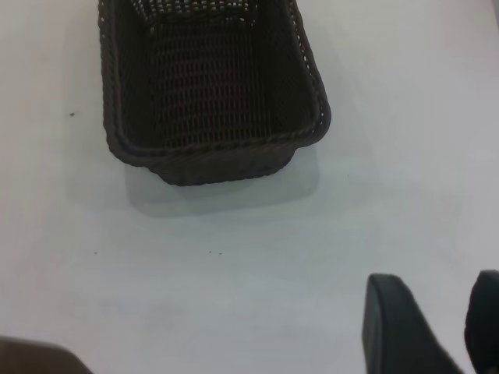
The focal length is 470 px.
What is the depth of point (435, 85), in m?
0.586
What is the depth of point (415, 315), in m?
0.104
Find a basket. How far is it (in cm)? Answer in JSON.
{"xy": [211, 86], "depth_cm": 54.9}
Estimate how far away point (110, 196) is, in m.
0.482
